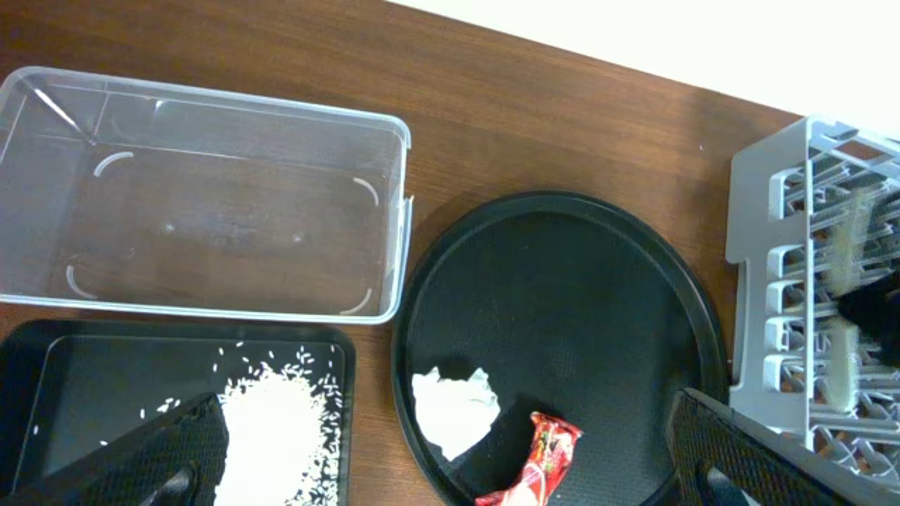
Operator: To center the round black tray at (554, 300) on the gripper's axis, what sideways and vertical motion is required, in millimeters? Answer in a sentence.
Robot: To line the gripper up with the round black tray at (554, 300) in its own frame, it should move 109 mm to the right and 193 mm down.
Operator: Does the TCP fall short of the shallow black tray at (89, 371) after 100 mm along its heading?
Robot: Yes
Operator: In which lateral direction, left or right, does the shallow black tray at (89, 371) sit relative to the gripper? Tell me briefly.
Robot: left
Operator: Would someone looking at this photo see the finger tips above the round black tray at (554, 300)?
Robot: No.
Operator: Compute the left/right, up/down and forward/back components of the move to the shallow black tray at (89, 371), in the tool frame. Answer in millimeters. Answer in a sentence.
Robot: You'd move 314 mm to the left, 190 mm down and 232 mm forward.
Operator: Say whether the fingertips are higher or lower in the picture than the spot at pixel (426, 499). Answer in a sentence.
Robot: In the picture, the fingertips appear higher than the spot at pixel (426, 499).
